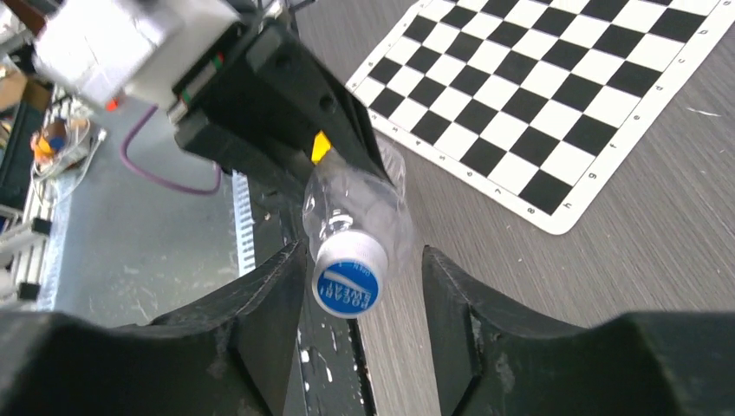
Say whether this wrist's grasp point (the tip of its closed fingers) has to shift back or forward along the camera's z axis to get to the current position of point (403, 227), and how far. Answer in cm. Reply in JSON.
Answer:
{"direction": "forward", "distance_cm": 5.0}

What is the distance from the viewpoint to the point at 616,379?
37 millimetres

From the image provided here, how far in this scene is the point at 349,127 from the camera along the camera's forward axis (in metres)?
0.20

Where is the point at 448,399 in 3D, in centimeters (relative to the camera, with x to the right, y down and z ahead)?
(2.1, 5.1, 10.0)

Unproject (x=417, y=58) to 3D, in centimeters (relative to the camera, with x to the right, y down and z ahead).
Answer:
(6.2, -19.6, 48.6)

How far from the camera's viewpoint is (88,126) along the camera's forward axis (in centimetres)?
67.6

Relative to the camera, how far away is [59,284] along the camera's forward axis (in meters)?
0.58

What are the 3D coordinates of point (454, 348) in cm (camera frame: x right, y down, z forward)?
(2.0, 3.4, 9.0)

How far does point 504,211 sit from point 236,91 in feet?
0.93

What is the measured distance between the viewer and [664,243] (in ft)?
1.03

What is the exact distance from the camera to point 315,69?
181mm

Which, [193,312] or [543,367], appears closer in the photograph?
[543,367]

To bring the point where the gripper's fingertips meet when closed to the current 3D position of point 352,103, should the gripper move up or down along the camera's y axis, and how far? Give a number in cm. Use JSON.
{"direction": "up", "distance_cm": 8.2}

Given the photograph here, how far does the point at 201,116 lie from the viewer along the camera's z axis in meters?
0.18

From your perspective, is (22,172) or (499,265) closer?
(499,265)

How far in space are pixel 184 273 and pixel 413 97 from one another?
376 mm

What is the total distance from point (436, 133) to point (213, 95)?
29.9 centimetres

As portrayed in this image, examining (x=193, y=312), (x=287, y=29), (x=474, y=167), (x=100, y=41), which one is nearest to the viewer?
(x=193, y=312)

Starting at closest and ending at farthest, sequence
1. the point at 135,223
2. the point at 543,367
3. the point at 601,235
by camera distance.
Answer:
the point at 543,367 → the point at 601,235 → the point at 135,223

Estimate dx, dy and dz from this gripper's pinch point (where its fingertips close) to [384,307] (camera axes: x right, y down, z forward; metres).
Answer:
(0.018, 0.084, 0.235)

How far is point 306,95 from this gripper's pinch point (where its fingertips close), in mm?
87

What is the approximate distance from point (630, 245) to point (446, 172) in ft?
0.60

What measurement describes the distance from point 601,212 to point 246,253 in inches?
15.41

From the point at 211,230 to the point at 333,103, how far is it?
14.76 inches

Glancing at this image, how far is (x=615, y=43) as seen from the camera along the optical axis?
0.39m

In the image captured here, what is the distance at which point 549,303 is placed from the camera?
1.086ft
